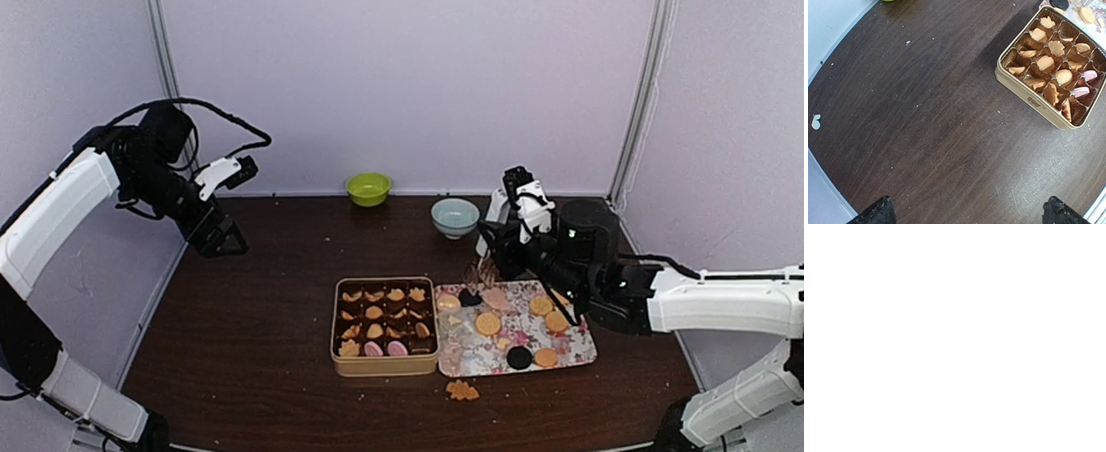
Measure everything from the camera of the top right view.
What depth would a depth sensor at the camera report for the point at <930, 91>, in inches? 13.6 inches
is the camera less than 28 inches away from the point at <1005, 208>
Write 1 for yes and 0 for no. 1
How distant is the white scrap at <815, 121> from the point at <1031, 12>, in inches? 22.5 inches
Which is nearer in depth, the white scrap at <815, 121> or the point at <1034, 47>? the point at <1034, 47>
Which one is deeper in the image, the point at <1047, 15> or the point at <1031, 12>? the point at <1031, 12>
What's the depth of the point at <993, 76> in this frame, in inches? 13.3 inches
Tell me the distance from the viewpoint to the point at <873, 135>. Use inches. 13.6 inches
